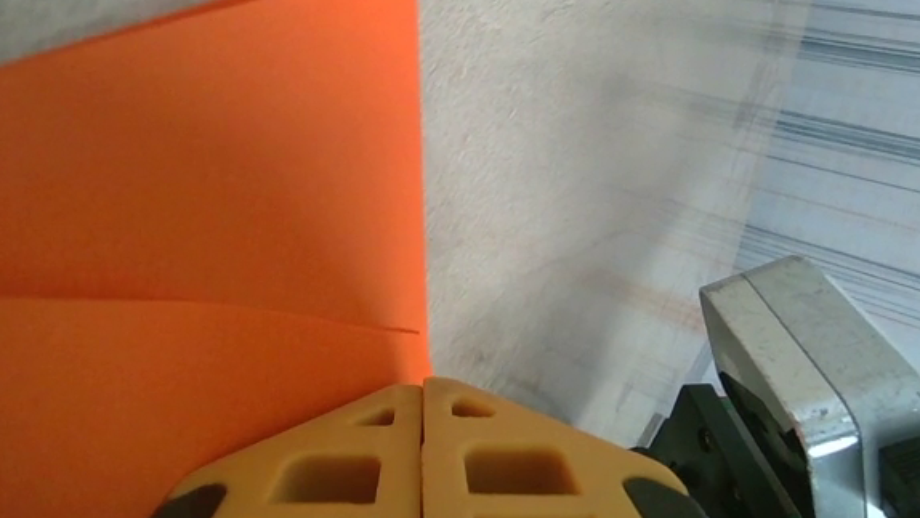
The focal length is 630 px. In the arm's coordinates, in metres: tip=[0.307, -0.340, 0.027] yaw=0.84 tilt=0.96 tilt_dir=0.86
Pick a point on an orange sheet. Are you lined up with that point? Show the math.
Orange sheet: at (165, 214)
Going straight down, the gripper lands at: (366, 379)
Offset right in the picture ≈ -0.030 m
Offset up in the picture ≈ 0.043 m
Picture right, in the arm's axes = (cos(yaw), sin(yaw)) = (cos(0.84), sin(0.84)) = (0.667, 0.745)
Picture up, in the arm's axes = (-sin(yaw), cos(yaw)) = (-0.745, 0.667)
Move = offset right × picture right + offset up × picture up = -0.030 × (0.667, 0.745) + 0.043 × (-0.745, 0.667) = (-0.052, 0.006) m
Target = tip + move = (0.307, -0.340) + (-0.052, 0.006) = (0.255, -0.334) m
Distance to move = √((-0.052)² + 0.006²) = 0.052 m
Lined up (within 0.02 m)? 0.052 ≥ 0.02, so no
